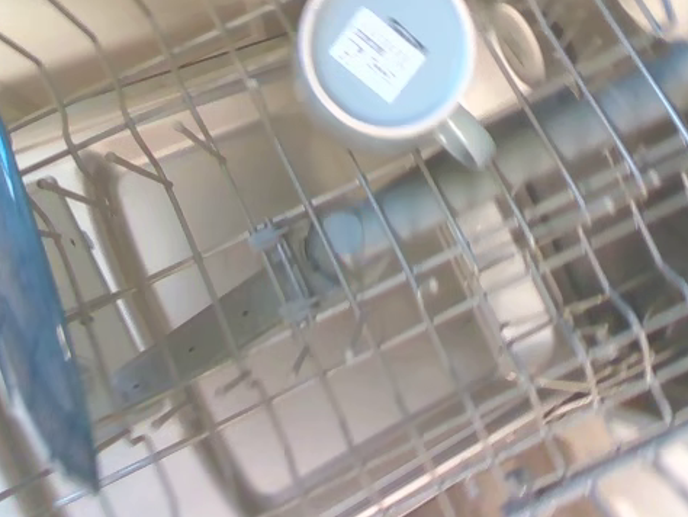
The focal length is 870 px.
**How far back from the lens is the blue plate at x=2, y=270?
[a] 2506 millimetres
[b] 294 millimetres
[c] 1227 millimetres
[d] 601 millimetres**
[b] 294 millimetres

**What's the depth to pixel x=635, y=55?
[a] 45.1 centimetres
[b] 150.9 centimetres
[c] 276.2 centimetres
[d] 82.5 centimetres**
[a] 45.1 centimetres

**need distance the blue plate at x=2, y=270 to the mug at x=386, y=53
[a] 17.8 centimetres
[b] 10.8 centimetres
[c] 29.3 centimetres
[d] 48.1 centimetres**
[a] 17.8 centimetres

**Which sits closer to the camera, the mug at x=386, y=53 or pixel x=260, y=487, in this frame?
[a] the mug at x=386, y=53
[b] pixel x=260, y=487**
[a] the mug at x=386, y=53

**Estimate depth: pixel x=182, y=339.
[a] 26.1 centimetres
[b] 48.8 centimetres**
[b] 48.8 centimetres

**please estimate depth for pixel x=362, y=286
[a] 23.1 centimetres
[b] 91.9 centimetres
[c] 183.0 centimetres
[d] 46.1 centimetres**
[d] 46.1 centimetres

